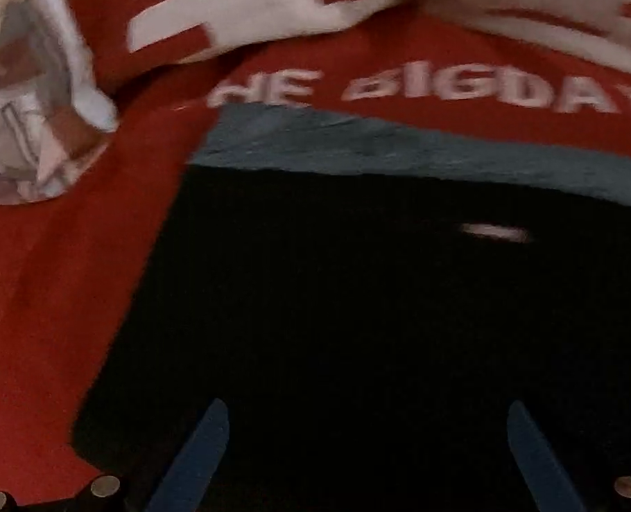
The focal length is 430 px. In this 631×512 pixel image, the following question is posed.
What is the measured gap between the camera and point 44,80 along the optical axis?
204mm

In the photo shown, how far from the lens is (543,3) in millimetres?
161

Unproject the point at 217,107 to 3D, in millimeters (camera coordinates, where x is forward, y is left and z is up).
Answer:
(218, 54, 80)

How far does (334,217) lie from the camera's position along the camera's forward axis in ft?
0.557

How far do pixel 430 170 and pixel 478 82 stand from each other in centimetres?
7.4

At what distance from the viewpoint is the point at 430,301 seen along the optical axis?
0.153m

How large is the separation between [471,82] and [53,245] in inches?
9.87

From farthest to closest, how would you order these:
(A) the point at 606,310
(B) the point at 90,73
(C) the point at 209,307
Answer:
(B) the point at 90,73 → (C) the point at 209,307 → (A) the point at 606,310

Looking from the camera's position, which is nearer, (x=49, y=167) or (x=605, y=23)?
(x=605, y=23)

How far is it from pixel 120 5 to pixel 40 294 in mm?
165

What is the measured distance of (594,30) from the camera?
16.9 centimetres

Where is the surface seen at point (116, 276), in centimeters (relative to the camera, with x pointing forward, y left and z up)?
(20.1, 10.2, -0.9)

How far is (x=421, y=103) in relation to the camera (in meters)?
0.199

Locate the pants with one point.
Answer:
(433, 352)

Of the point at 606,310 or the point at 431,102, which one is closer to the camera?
the point at 606,310

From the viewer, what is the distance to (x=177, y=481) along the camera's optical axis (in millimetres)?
83

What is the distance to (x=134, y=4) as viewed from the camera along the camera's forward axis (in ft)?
0.599

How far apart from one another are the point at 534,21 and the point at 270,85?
0.147 metres
